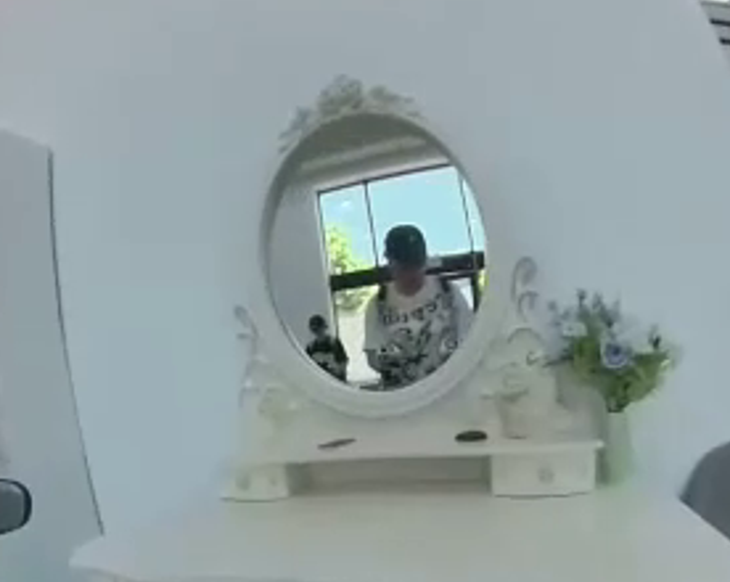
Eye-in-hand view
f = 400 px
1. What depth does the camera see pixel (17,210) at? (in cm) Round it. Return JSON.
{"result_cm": 103}
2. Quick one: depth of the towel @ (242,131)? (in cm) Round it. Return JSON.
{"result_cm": null}
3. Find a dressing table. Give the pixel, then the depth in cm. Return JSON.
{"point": [419, 543], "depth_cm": 48}
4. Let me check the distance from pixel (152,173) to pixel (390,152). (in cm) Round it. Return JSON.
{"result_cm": 64}
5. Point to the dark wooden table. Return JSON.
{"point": null}
